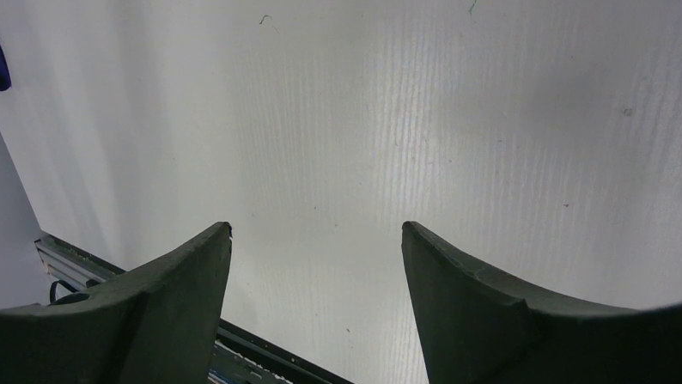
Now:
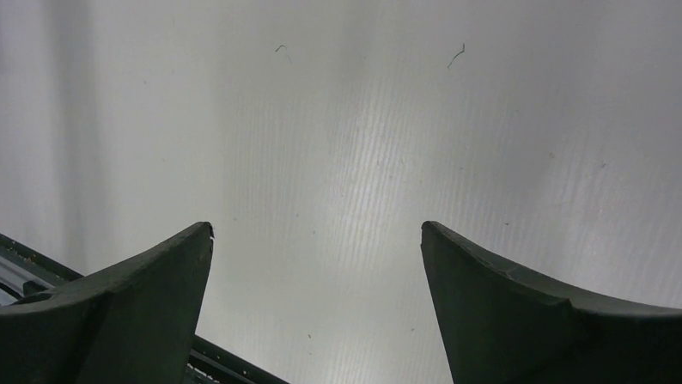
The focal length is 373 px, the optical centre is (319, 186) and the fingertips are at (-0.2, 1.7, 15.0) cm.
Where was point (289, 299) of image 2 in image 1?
[322, 294]
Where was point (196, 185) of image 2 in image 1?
[212, 182]
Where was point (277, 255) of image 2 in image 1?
[302, 250]
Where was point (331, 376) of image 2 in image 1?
[376, 370]
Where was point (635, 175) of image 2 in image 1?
out of view
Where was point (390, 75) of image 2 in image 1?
[396, 32]
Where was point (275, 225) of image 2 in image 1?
[295, 219]
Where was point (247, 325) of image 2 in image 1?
[285, 318]
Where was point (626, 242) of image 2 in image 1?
out of view
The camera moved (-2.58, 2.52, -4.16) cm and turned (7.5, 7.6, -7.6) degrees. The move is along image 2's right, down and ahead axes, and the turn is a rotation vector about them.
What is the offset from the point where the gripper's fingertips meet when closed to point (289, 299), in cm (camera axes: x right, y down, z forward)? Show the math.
Same point in image 1: (322, 294)
Lens distortion: small
With the camera's turn undone = (322, 294) rotated by (-7.5, -7.6, 7.6) degrees = (253, 347)
Disparity in y = 347 − 299 = 48 px
Pixels from centre = 347 − 186 = 161 px
Depth = (focal length × move down − pixels from centre × move ahead) / disparity = (373 × 2.52 − 161 × (-4.16)) / 48 = (939.96 − (-669.76)) / 48 = 1609.72 / 48 = 33.5 cm
Right of the camera = (x − centre x) × depth / focal length = (289 − 319) × 33.5 / 373 = -2.7 cm
Down from the camera = (y − centre y) × depth / focal length = (299 − 186) × 33.5 / 373 = 10.1 cm
From the fingertips = (right, down, depth) − fingertips = (-2.7, 10.1, 33.5) − (-0.2, 1.7, 15.0) = (-2.5, 8.4, 18.5) cm
Between the fingers? no
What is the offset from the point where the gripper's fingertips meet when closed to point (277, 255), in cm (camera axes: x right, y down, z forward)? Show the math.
Same point in image 1: (302, 250)
Lens distortion: small
With the camera's turn undone = (302, 250) rotated by (-7.5, -7.6, 7.6) degrees = (238, 297)
Disparity in y = 297 − 255 = 42 px
Pixels from centre = 297 − 186 = 111 px
Depth = (focal length × move down − pixels from centre × move ahead) / disparity = (373 × 2.52 − 111 × (-4.16)) / 42 = (939.96 − (-461.76)) / 42 = 1401.72 / 42 = 33.4 cm
Right of the camera = (x − centre x) × depth / focal length = (277 − 319) × 33.4 / 373 = -3.8 cm
Down from the camera = (y − centre y) × depth / focal length = (255 − 186) × 33.4 / 373 = 6.2 cm
From the fingertips = (right, down, depth) − fingertips = (-3.8, 6.2, 33.4) − (-0.2, 1.7, 15.0) = (-3.6, 4.5, 18.4) cm
Between the fingers? no
